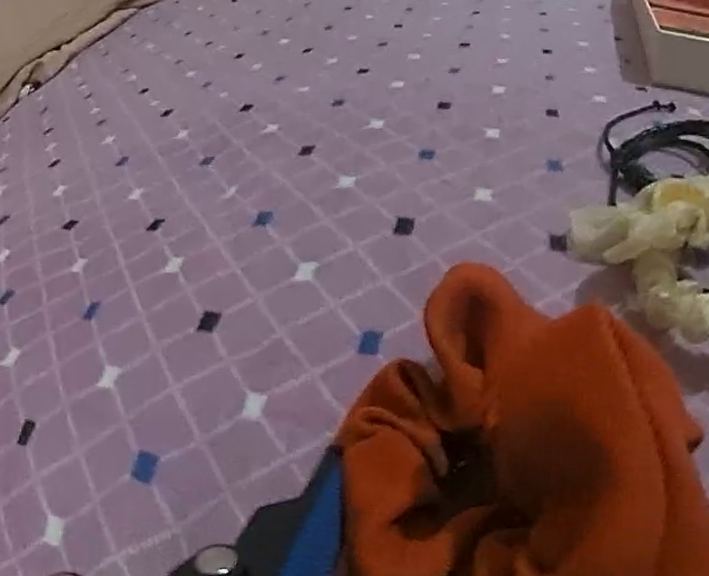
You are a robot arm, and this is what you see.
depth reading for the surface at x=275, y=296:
180 mm.
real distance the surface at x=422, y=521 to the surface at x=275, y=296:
95 mm.
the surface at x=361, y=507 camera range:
103 mm.
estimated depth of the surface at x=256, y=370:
159 mm.
